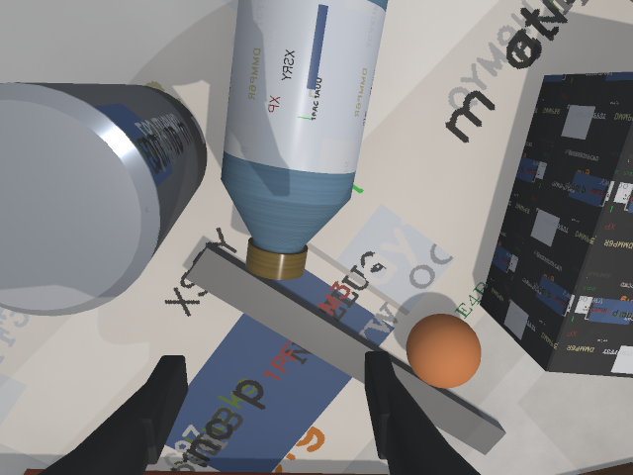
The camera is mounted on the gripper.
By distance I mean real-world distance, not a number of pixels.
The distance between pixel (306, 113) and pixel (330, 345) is 5.8 inches.
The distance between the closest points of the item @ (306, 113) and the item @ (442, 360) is 3.2 inches.
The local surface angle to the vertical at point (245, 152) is 49°.
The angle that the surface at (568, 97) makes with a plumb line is 0°.
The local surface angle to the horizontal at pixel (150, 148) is 90°.
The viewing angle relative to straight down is 19°.
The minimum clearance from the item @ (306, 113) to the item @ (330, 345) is 0.6 inches.
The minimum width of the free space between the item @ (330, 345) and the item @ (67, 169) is 1.0 inches.
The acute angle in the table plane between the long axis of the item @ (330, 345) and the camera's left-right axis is 37°.
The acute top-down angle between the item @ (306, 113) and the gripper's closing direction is 80°.
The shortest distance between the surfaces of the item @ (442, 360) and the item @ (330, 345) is 0.3 inches.
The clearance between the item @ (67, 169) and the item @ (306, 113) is 0.4 inches.
